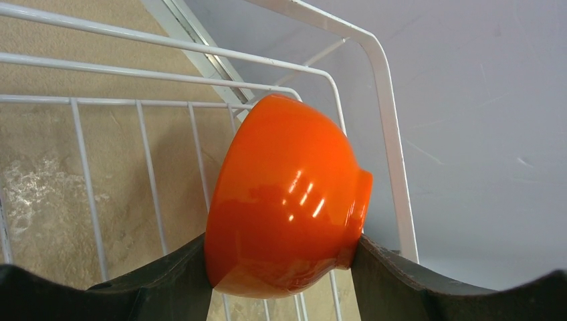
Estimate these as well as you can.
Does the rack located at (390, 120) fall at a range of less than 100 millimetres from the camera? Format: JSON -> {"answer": false}
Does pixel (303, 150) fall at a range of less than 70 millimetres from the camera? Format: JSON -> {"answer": false}
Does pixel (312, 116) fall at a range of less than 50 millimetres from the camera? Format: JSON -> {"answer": false}
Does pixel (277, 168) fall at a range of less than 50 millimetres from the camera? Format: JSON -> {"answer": false}
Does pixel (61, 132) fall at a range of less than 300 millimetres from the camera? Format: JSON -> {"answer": true}
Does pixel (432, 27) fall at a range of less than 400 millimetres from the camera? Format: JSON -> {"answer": true}
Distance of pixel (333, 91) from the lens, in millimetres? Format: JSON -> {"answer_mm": 203}
